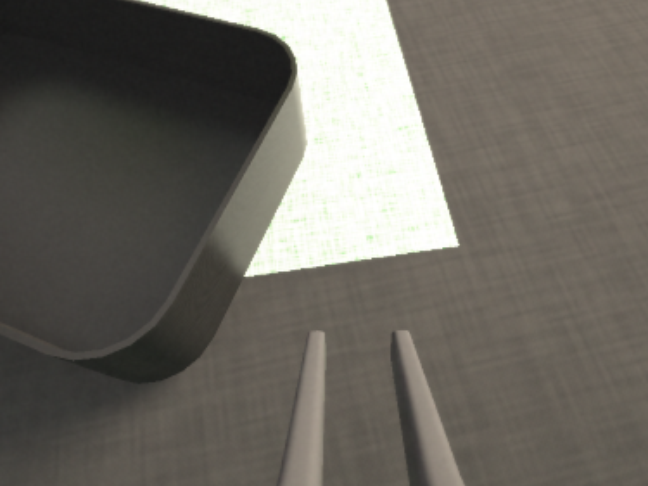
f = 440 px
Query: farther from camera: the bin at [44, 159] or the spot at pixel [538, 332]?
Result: the bin at [44, 159]
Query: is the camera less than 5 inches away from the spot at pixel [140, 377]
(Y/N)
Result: N
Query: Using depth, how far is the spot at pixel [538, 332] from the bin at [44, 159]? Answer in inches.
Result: 11.1 inches
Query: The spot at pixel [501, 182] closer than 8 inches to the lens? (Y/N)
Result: N
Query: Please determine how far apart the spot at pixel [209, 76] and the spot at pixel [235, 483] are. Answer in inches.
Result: 8.7 inches
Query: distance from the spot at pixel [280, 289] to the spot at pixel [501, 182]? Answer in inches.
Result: 5.2 inches
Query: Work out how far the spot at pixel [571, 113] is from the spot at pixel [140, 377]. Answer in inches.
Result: 10.6 inches
